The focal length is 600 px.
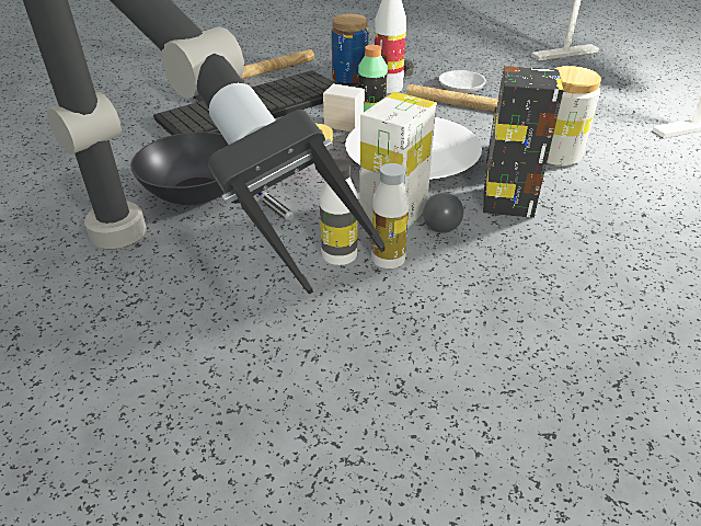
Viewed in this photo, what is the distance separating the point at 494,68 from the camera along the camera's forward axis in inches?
51.85

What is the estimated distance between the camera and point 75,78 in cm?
68.3

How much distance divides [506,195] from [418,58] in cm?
63.4

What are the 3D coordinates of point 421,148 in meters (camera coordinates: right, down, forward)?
(0.094, -0.152, 0.791)

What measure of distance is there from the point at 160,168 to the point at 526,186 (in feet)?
1.824

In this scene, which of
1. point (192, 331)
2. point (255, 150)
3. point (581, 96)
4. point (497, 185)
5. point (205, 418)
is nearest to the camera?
point (255, 150)

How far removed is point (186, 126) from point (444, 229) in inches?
20.92

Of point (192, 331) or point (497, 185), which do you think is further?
point (497, 185)

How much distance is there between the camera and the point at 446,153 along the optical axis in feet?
3.316

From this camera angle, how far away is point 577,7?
4.285 feet

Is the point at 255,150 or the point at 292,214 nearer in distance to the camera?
the point at 255,150

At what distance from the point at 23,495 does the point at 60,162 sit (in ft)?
2.060

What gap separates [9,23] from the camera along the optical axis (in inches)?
61.80

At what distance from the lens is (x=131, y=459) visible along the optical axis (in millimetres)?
564

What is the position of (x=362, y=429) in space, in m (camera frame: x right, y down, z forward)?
(0.011, 0.164, 0.589)

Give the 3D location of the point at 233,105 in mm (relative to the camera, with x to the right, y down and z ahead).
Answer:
(-110, -148, 564)

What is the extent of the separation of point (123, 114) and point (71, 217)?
346mm

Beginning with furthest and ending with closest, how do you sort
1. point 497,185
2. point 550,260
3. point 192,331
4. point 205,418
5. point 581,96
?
1. point 581,96
2. point 497,185
3. point 550,260
4. point 192,331
5. point 205,418

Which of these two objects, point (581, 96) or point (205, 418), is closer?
point (205, 418)

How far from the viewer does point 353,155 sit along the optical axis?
97.2 centimetres

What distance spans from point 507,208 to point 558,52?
0.681 meters

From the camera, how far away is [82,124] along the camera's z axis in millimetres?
706

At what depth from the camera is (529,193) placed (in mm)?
846
